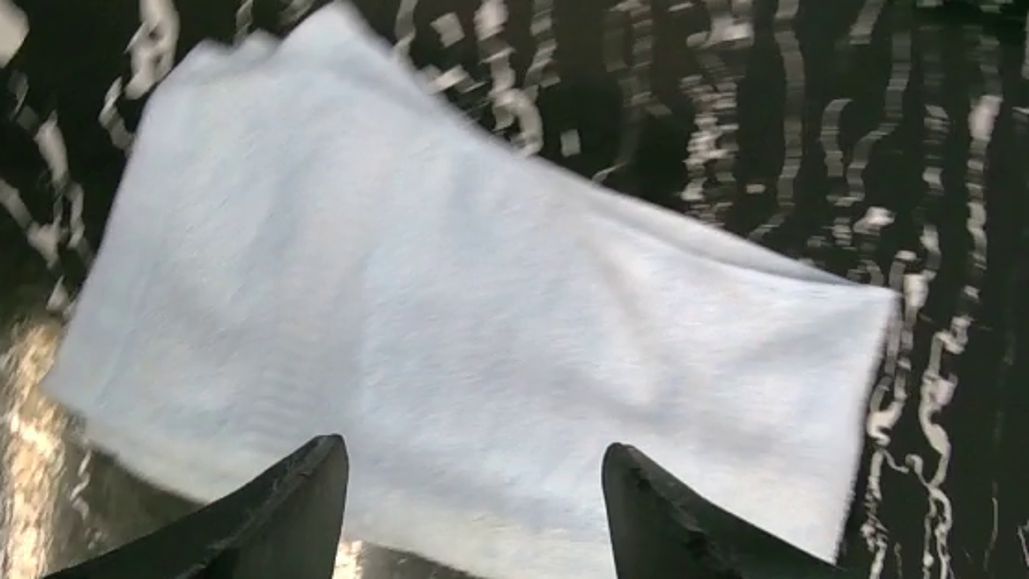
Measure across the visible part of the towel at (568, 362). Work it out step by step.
Actual size ≈ 35.6 cm
Edges: (118, 195), (854, 468)
Apparent size = √((854 - 118)² + (468 - 195)²) = 785 px
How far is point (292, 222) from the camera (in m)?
0.274
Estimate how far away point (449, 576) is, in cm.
30.9
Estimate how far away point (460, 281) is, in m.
0.294
